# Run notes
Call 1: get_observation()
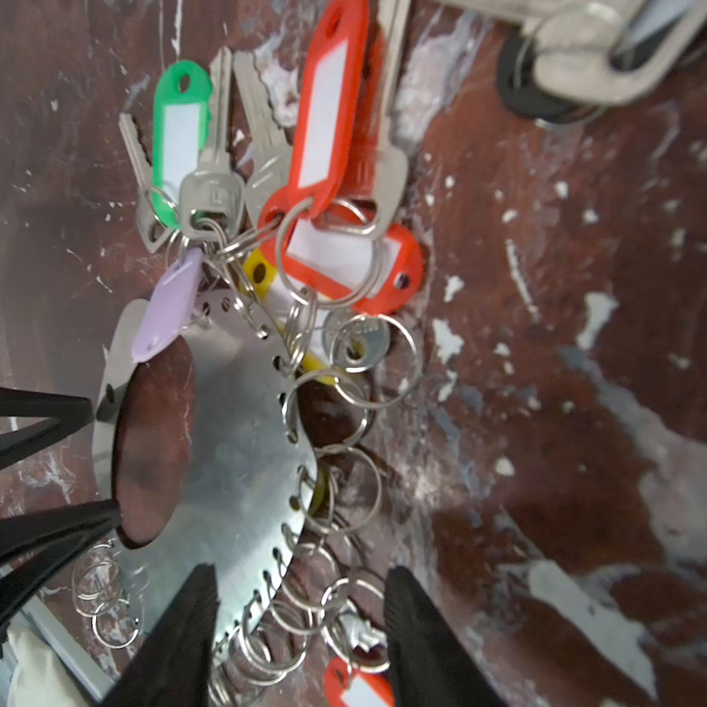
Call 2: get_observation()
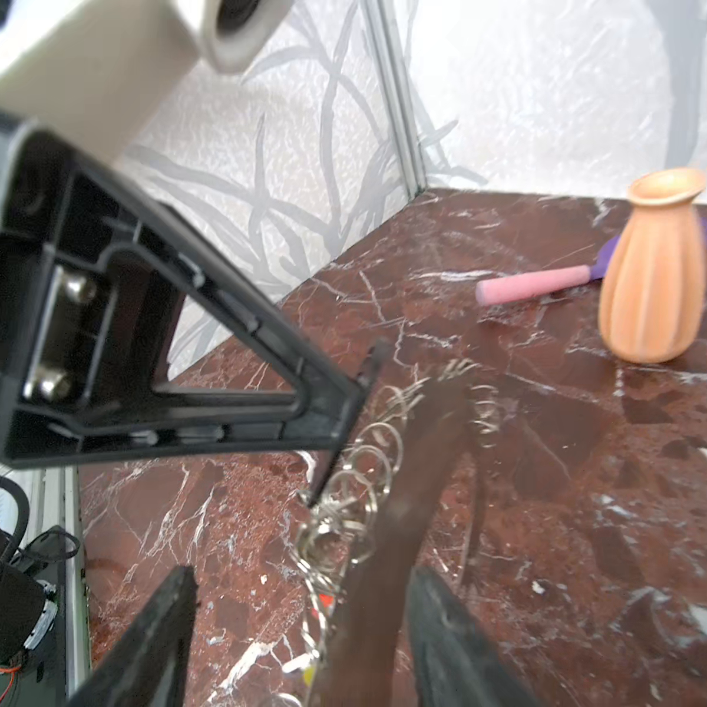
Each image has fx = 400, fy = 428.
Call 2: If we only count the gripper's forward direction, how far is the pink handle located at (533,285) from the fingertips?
0.322 metres

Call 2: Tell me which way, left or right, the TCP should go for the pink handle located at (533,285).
Right

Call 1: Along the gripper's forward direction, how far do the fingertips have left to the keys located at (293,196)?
0.051 metres

